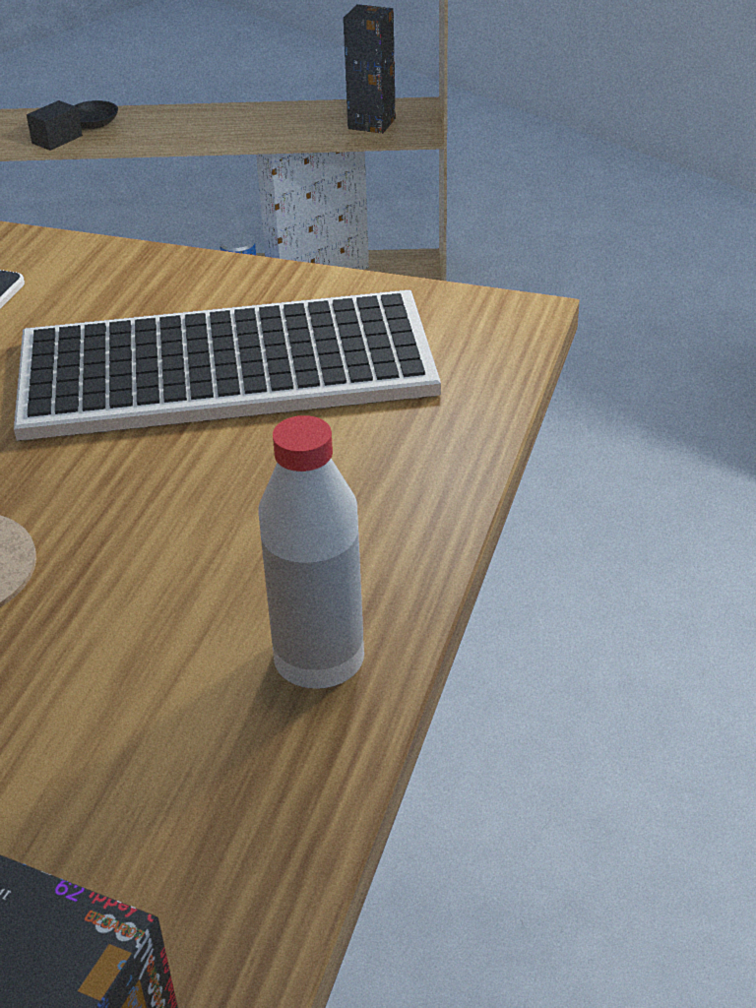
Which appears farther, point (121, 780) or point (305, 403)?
point (305, 403)

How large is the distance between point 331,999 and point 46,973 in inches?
41.36

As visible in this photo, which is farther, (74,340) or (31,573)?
(74,340)

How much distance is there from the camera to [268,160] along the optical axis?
249.7 cm

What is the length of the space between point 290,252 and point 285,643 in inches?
76.09

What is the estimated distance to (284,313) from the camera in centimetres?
106.4

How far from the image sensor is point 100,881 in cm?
69.0

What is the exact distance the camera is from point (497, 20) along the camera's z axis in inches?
127.93

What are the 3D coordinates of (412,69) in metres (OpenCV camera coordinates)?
(0.088, -1.100, 3.524)

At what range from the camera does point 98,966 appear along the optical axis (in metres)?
0.556

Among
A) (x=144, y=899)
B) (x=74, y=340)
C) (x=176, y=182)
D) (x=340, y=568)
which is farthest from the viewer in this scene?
(x=176, y=182)

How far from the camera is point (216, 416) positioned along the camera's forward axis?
0.985 meters

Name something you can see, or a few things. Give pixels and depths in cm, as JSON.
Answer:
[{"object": "keyboard", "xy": [221, 364], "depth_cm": 101.4}]

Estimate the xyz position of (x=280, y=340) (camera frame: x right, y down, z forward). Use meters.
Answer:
(-0.073, -0.122, 1.035)

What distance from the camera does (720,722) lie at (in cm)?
183.2

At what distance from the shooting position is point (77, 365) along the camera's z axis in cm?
101.9

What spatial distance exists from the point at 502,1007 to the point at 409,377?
83.8cm

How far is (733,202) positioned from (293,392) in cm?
218.8
